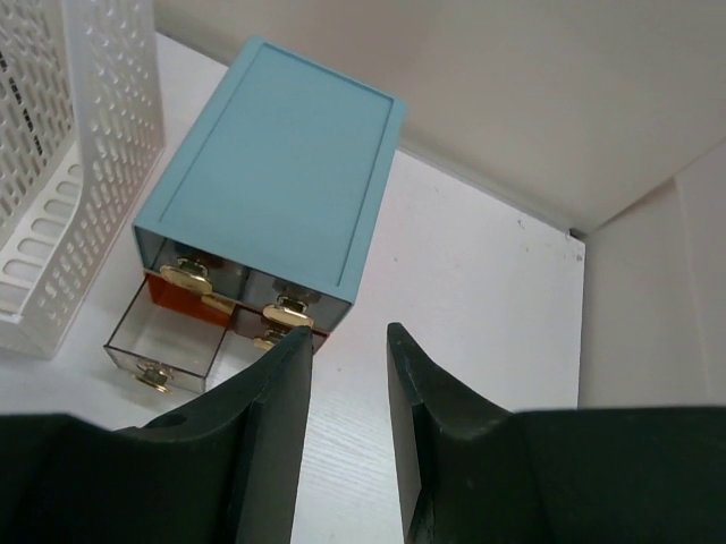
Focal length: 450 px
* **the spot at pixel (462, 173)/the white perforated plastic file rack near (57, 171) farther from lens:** The spot at pixel (462, 173).
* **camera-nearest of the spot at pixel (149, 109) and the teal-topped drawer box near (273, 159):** The teal-topped drawer box near (273, 159).
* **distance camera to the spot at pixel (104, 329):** 40 centimeters.
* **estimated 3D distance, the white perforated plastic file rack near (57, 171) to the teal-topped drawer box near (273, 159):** 25 centimeters.
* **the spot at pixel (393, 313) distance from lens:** 50 centimeters.
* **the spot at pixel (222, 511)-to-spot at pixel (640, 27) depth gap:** 37 centimeters.
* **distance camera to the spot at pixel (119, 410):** 38 centimeters.
